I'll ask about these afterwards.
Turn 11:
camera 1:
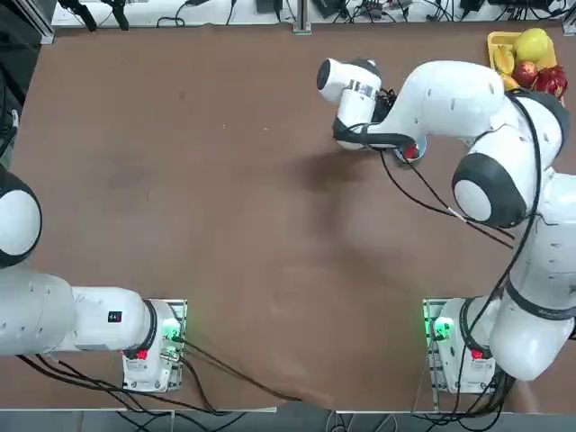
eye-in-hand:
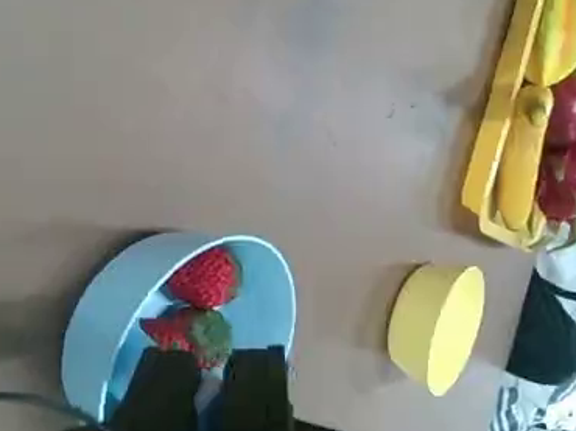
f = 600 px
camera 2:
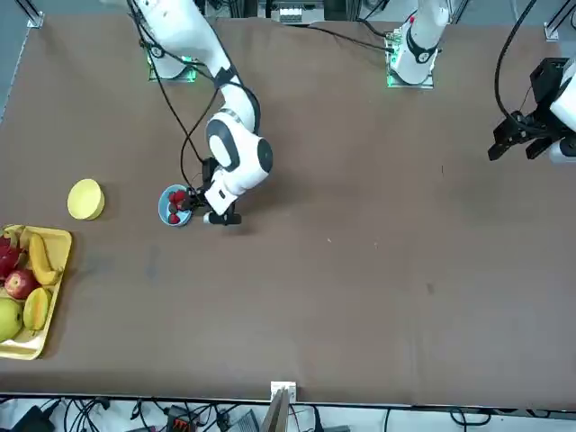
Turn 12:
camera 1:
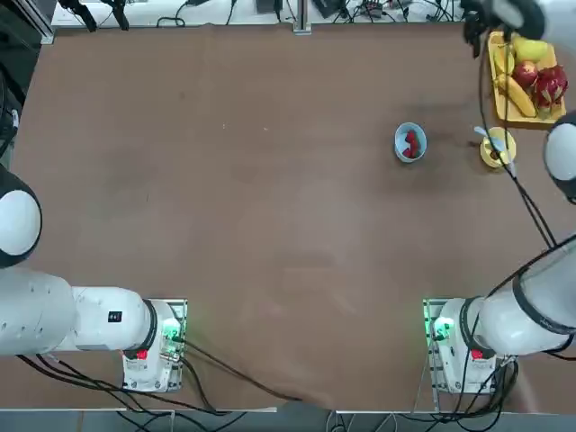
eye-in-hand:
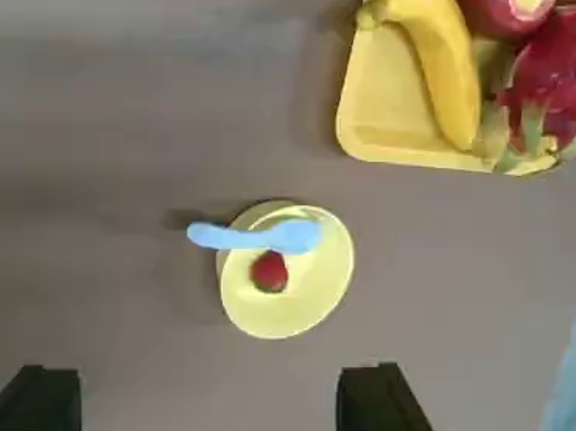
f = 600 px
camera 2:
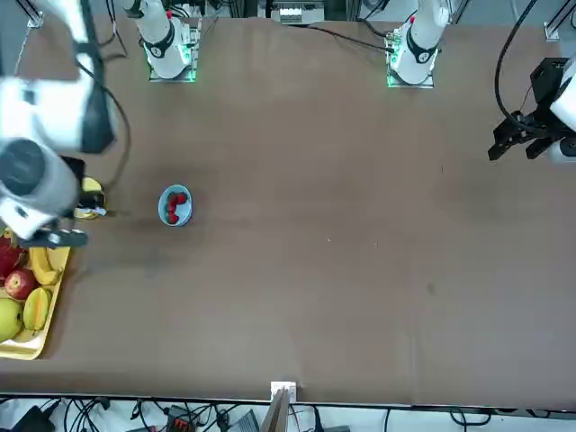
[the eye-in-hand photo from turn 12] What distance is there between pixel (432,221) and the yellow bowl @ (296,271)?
15.6 cm
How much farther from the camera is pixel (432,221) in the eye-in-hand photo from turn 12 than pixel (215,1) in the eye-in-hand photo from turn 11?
32.3 cm
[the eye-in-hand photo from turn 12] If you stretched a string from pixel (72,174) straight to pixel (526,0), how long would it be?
36.8 cm
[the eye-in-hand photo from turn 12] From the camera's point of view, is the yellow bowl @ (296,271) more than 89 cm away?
nope
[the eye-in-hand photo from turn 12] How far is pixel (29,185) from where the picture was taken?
42.2 cm
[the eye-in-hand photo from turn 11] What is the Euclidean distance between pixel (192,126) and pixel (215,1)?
6.1 cm
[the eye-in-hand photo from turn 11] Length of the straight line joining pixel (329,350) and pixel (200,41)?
26.9 cm
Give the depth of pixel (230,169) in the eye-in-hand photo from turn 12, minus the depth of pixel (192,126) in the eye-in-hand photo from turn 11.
19.8 cm
